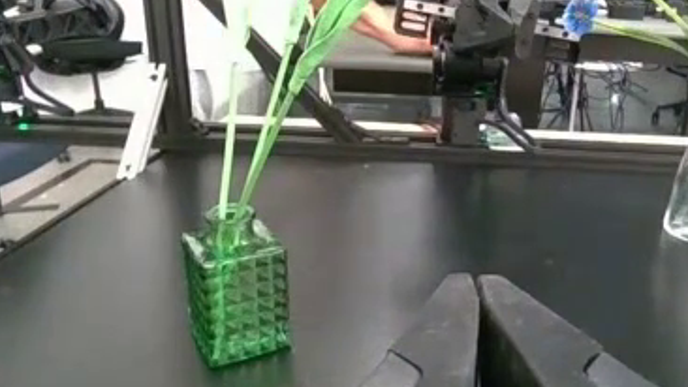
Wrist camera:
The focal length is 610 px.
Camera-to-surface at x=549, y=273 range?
48.0 centimeters

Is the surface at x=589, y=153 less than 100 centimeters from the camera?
yes

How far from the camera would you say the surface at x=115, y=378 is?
37.7 centimeters

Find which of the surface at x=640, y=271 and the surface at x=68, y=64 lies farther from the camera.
the surface at x=68, y=64

